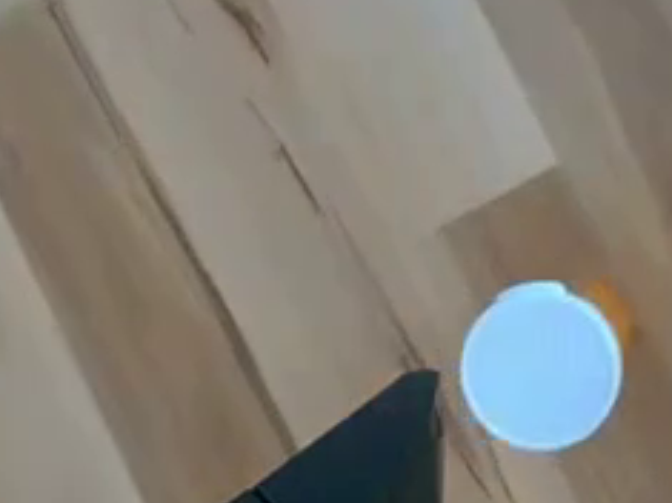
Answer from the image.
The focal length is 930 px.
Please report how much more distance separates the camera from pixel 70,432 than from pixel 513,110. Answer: Approx. 1.7 inches.
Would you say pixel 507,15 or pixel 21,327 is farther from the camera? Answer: Pixel 21,327.
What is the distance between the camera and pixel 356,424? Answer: Approx. 3.6 inches.
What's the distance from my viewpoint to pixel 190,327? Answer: Approx. 9.4 inches.
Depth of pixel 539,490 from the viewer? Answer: Approx. 8.2 inches.
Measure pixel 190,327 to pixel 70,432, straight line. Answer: Approx. 1.7 inches.
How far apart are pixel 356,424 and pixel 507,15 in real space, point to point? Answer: Approx. 5.6 inches.
